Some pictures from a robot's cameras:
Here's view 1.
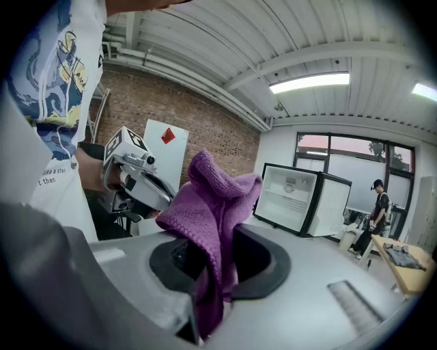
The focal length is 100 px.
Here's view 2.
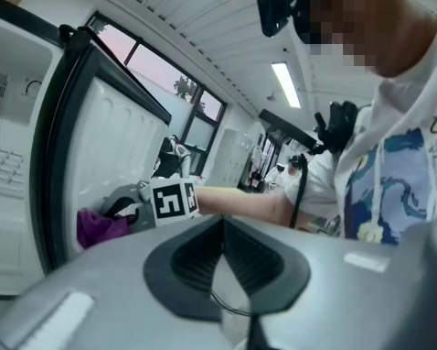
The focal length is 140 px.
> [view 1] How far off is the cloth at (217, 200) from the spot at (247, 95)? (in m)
About 2.47 m.
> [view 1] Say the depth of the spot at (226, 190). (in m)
About 0.09 m.
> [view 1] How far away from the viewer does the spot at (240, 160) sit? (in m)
About 2.63 m.
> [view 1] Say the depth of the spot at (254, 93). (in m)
About 1.73 m.
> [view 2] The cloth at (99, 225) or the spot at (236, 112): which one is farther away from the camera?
The spot at (236, 112).
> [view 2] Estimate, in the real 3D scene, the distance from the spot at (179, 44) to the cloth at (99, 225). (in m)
About 2.49 m.
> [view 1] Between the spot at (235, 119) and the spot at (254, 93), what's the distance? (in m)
About 0.74 m.
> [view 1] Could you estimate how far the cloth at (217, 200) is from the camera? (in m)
About 0.10 m.
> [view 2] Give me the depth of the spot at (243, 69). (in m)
About 1.91 m.
